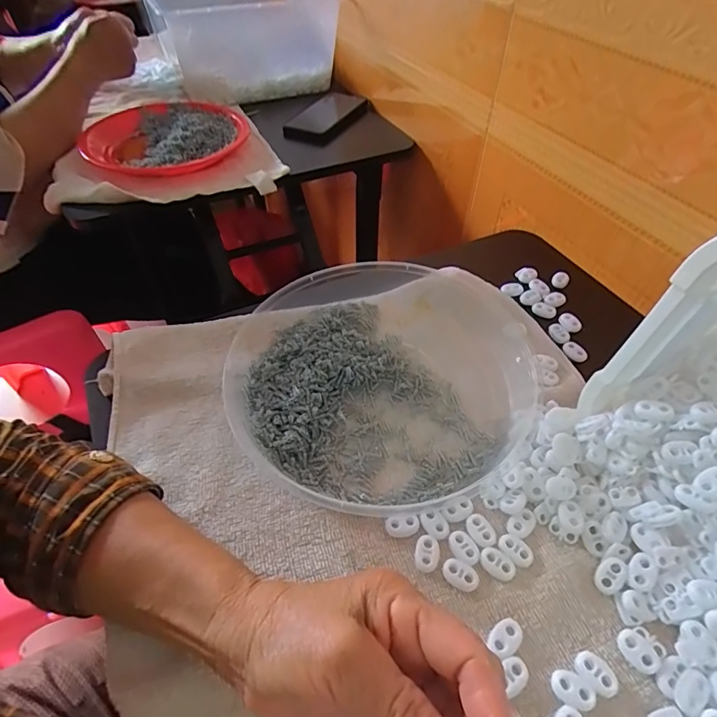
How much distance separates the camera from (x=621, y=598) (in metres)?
0.273

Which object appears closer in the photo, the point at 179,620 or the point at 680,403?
the point at 179,620

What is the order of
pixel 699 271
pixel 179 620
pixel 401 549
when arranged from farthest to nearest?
pixel 401 549, pixel 699 271, pixel 179 620

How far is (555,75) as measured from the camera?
0.471 meters

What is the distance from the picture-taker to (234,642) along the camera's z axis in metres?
0.206

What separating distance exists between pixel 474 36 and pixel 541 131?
1.601 feet

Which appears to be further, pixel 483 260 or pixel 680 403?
pixel 483 260

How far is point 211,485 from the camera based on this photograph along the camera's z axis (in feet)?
1.070

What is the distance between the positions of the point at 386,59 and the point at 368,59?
3.3 cm

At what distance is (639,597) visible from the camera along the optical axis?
0.887 ft

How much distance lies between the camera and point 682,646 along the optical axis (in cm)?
25.2

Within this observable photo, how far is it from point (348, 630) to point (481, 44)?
1010 mm

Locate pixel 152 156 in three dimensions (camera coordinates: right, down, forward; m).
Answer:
(-0.300, -0.294, 0.672)

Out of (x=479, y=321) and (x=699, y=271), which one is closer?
(x=699, y=271)

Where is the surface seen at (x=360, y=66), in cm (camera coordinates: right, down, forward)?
(0.3, -54.4, 85.9)

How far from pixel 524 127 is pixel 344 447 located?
43.3 cm

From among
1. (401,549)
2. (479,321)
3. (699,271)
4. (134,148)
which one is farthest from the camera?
(134,148)

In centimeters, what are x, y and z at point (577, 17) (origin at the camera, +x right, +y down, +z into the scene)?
(20.2, -31.5, 42.6)

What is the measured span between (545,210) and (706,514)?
383 millimetres

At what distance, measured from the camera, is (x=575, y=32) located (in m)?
0.434

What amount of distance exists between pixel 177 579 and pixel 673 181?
0.477 metres

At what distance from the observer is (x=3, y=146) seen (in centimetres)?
60.3

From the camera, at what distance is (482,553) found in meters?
0.292
